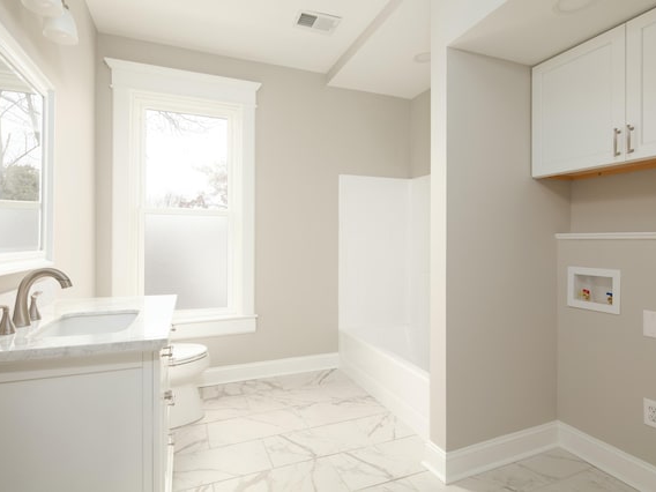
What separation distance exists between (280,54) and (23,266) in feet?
7.85

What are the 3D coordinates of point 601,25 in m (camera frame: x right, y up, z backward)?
(1.28, 1.03, -1.72)

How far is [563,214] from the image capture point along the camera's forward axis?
217cm

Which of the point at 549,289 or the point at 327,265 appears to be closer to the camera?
the point at 549,289

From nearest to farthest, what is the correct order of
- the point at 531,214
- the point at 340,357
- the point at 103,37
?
the point at 531,214 < the point at 103,37 < the point at 340,357

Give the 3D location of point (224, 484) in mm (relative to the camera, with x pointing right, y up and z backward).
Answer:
(-504, -1160, -1733)

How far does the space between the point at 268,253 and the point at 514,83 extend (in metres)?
2.11

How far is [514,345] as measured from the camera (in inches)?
80.1

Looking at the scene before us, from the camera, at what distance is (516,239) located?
2.04 meters

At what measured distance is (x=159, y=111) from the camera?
283 centimetres

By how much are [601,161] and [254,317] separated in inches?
98.8

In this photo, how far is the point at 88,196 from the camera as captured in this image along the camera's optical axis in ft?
7.89

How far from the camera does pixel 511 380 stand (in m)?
2.02

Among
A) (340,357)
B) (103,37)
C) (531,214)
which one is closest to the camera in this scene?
(531,214)

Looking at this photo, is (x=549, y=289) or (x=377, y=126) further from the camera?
(x=377, y=126)

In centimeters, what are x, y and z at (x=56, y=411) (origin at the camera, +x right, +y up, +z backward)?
(-82, -50, -106)

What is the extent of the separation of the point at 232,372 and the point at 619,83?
3.08 meters

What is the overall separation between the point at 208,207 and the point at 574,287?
2.63 m

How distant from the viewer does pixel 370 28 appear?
251 cm

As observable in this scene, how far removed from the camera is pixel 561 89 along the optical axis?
1950 mm

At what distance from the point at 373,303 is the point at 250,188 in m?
1.56

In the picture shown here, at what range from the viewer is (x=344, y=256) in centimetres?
334

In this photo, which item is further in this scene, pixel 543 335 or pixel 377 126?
pixel 377 126
